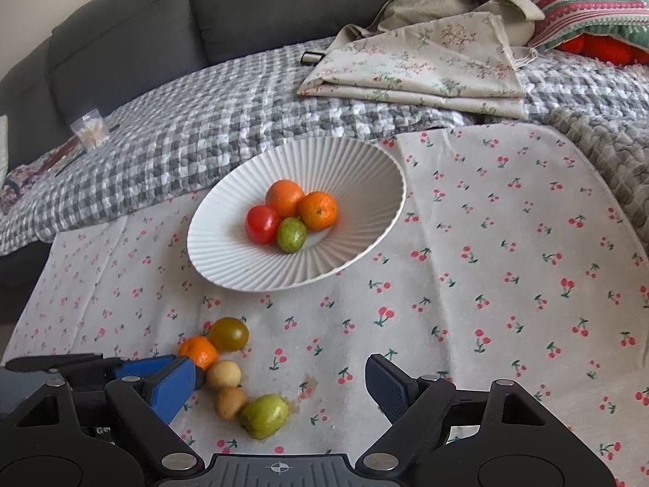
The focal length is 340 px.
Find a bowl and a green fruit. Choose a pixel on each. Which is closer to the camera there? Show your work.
Bowl: at (363, 218), depth ≈ 29.7 cm
Green fruit: at (263, 415), depth ≈ 21.5 cm
Depths: 21.5 < 29.7
Closer to the camera: green fruit
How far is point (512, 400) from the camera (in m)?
0.073
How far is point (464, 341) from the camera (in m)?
0.218
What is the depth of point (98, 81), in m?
0.846
